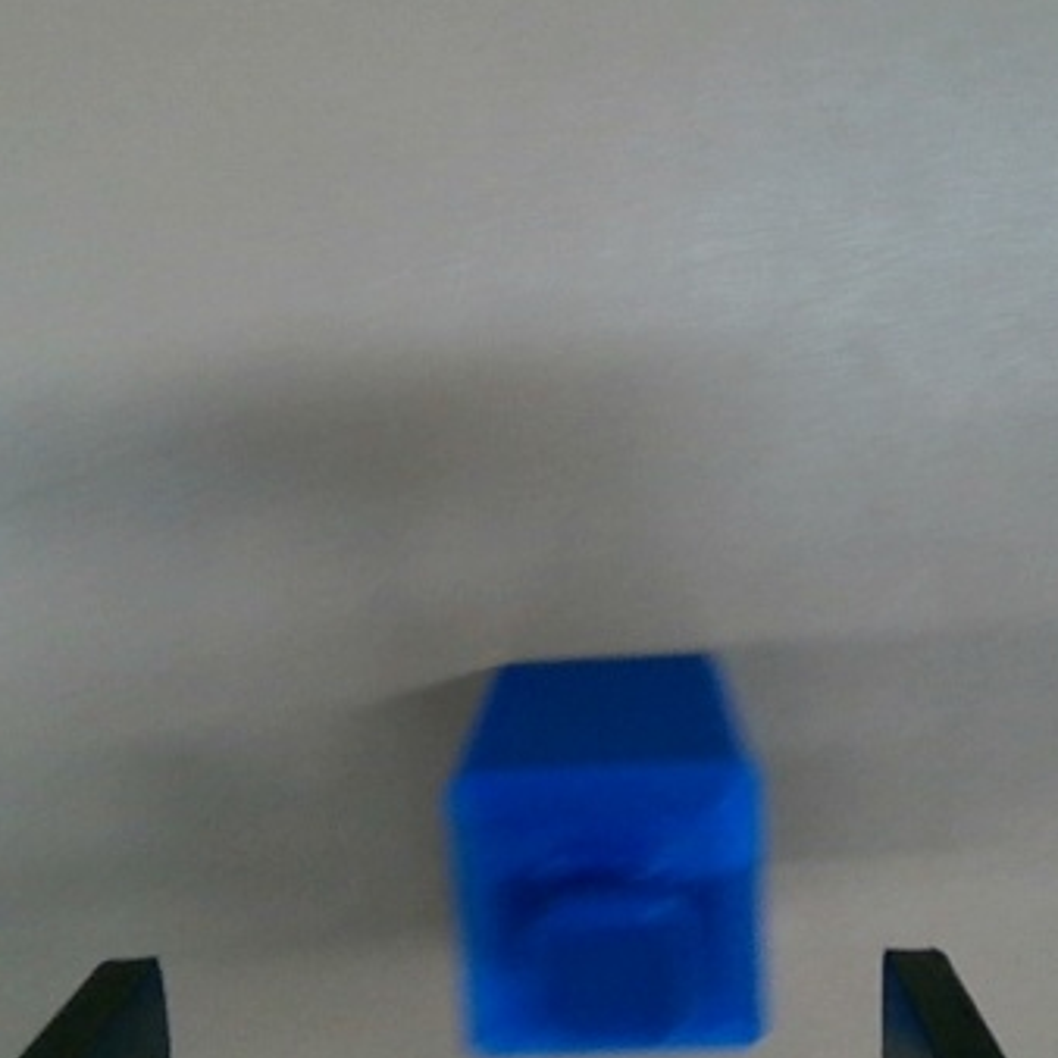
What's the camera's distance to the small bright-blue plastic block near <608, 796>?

7.0 inches

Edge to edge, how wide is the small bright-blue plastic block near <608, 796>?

1.8 inches

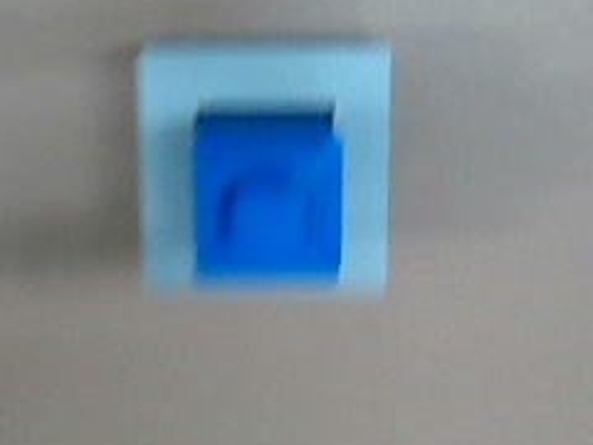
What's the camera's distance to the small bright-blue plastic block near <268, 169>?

12.5 inches

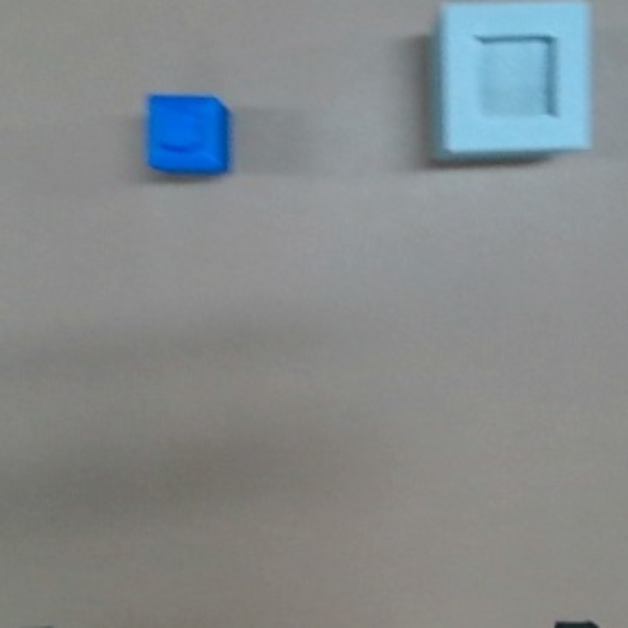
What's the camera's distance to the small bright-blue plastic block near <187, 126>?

20.3 inches

